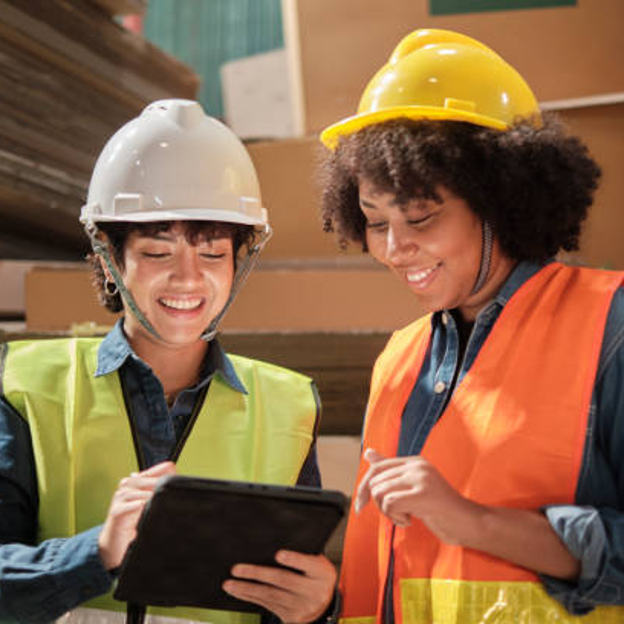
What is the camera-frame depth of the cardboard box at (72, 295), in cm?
313.9
